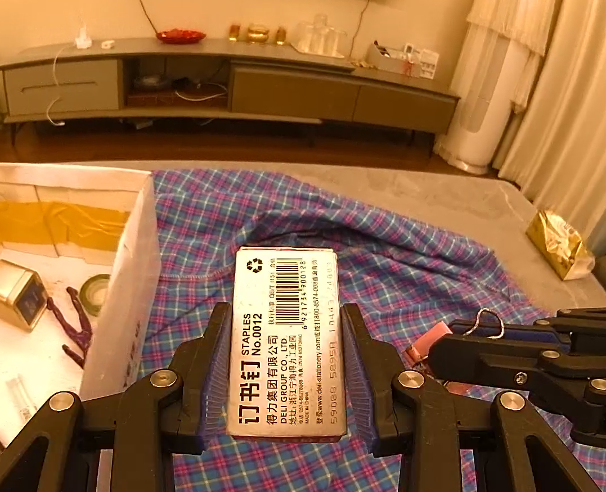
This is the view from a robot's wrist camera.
Point to a tape roll. (x=95, y=292)
Give the pixel coordinates of a gold packet. (x=559, y=244)
How much farther than the spot at (x=304, y=324) is the spot at (x=291, y=105) from the camera? Reply in plain English. The depth gap between the spot at (x=304, y=324) and the farther spot at (x=291, y=105) is 130.8 cm.
At which pixel can you see a grey table, and how far away, in centimeters? (x=430, y=194), 59.0 cm
Need depth of the spot at (x=341, y=117) from the camera. Reply in plain English. The spot at (x=341, y=117) lies at roughly 151.5 cm from the camera.
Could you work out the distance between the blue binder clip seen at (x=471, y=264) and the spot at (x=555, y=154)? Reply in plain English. I don't see the blue binder clip anywhere in the frame.
